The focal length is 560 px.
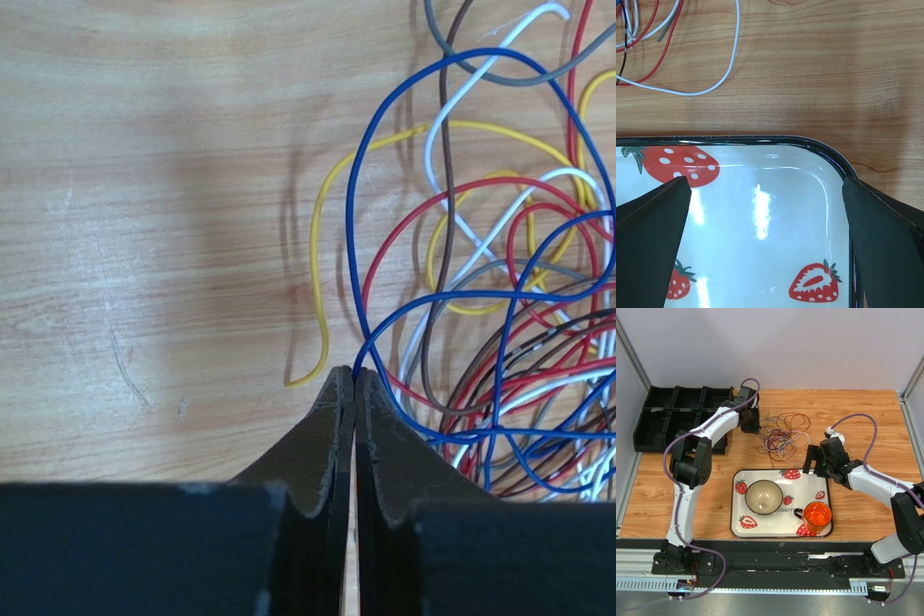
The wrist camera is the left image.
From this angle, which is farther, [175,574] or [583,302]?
[583,302]

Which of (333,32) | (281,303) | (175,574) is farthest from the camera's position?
(281,303)

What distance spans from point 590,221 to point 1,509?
185 millimetres

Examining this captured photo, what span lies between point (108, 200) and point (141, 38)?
4.1 centimetres

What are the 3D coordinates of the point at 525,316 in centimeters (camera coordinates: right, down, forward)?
(7.5, 0.3, 18.5)

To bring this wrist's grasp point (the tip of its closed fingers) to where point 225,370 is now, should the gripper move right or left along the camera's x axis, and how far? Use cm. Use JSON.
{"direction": "left", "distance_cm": 3.8}

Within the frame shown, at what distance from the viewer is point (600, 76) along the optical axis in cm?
16.2

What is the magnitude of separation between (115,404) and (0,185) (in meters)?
0.07

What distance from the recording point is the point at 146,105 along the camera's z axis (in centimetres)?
14.7

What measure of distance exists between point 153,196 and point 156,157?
0.01 metres

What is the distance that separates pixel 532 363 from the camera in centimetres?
19.1

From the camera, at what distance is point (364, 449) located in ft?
0.29

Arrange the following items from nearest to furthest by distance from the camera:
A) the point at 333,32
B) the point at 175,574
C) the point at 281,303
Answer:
the point at 175,574 → the point at 333,32 → the point at 281,303

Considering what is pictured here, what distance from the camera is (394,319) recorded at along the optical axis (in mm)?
175

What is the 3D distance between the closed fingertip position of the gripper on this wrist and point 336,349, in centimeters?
3.1

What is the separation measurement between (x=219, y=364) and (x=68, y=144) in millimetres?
73

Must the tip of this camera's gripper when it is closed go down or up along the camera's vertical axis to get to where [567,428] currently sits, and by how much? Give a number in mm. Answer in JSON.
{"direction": "down", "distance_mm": 26}

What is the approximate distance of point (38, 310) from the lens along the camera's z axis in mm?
160

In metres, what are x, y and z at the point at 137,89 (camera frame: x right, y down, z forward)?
(-0.043, -0.056, 0.146)

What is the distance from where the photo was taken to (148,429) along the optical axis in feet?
0.58

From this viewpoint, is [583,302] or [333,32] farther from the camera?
[583,302]

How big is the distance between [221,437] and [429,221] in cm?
9.5

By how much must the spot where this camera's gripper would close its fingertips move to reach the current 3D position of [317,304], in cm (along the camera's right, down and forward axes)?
(-1.0, -2.1, 2.2)

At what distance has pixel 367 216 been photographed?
0.544 feet

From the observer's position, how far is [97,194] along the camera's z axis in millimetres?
153

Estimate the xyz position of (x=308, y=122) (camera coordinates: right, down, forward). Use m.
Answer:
(0.000, -0.051, 0.155)
